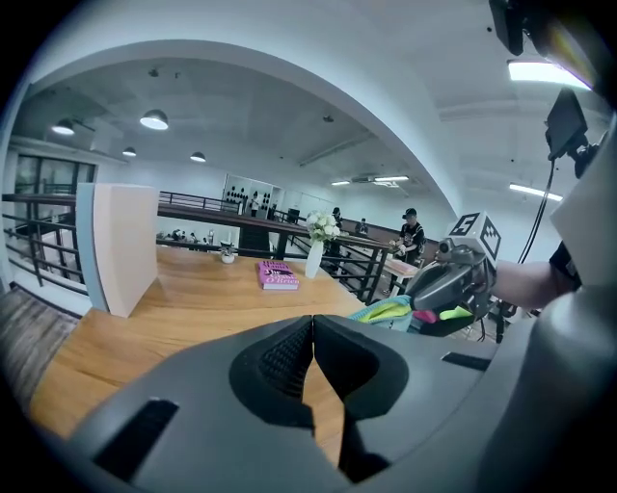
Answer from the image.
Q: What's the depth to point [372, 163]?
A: About 4.10 m from the camera.
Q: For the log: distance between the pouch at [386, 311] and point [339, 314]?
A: Close to 0.40 m.
